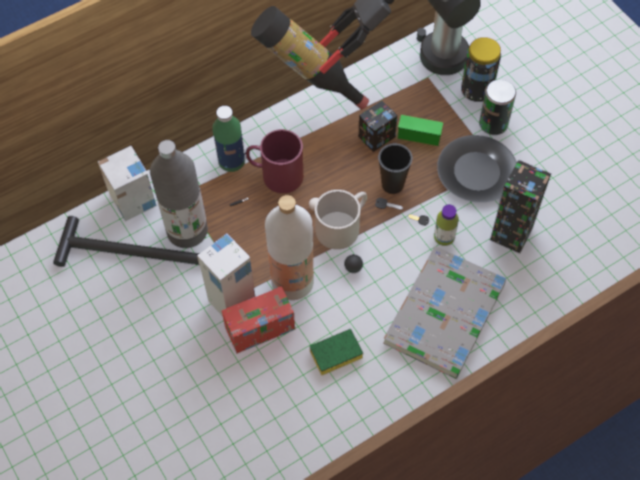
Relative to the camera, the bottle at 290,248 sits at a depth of 193 centimeters.
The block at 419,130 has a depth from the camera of 226 centimeters.
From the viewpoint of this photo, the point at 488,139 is 229 centimeters away.
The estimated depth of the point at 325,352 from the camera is 203 centimeters.
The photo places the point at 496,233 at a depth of 214 centimeters.
